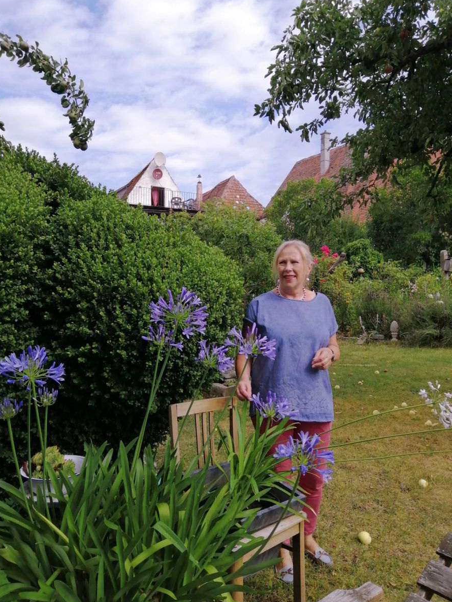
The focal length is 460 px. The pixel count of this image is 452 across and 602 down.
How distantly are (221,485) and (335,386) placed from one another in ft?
17.8

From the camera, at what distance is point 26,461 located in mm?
2735

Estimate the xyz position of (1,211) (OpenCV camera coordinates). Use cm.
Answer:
(-134, -53, 276)

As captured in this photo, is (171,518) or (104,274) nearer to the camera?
(171,518)

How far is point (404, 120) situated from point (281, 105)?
151 centimetres

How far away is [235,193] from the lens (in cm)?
2742

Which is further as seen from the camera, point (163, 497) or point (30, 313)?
point (30, 313)

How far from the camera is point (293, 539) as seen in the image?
1906 mm

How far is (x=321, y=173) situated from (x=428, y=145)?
25.4 meters

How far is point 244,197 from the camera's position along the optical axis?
2732cm

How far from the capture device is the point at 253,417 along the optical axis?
123 inches

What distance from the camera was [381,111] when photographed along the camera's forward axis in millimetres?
5829

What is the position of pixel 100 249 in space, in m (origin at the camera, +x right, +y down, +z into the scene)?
(-0.84, -0.35, 3.12)

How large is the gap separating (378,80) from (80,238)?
14.3 feet

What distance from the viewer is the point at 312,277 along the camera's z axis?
12025mm

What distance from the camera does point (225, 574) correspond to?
128 cm

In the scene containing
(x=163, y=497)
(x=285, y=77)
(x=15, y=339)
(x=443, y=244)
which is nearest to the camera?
(x=163, y=497)

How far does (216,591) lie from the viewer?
4.01 feet

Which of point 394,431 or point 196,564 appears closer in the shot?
point 196,564

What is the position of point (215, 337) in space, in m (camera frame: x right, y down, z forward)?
(-0.08, 0.27, 3.41)

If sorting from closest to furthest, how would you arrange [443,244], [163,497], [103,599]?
[103,599] → [163,497] → [443,244]

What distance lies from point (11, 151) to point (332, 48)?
3532 mm

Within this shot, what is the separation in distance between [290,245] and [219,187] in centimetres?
2676
